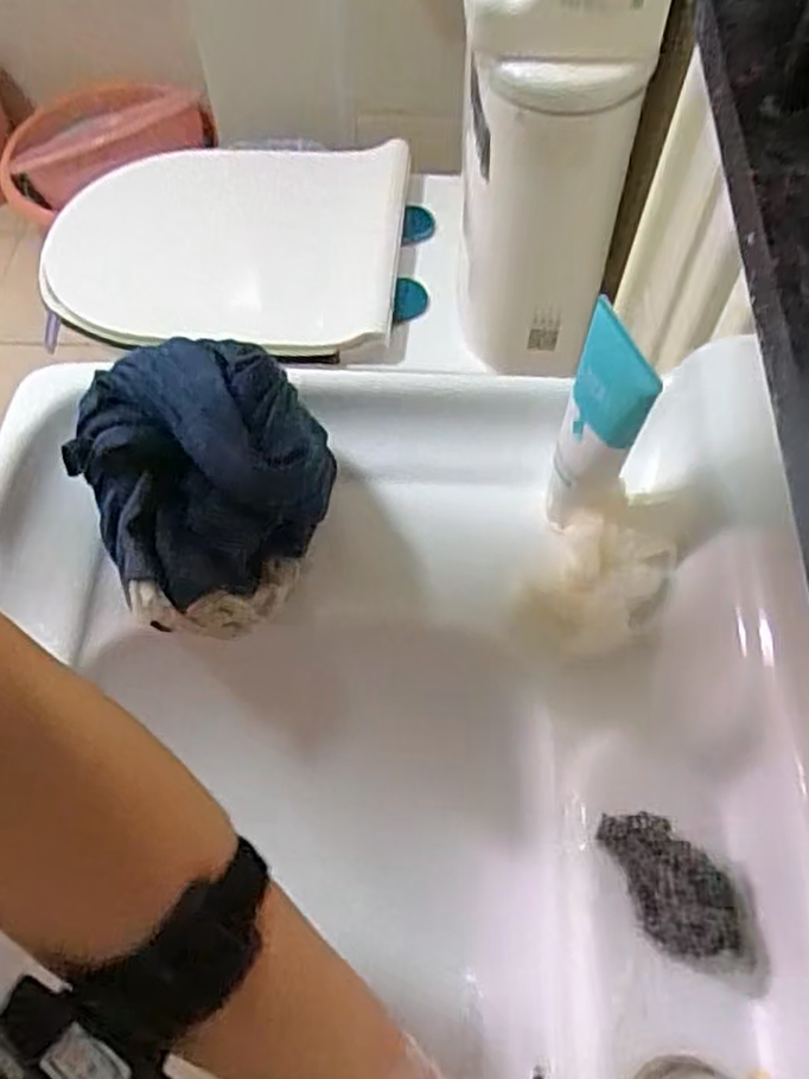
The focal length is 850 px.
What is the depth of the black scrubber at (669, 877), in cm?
41.9
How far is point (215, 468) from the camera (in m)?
0.43
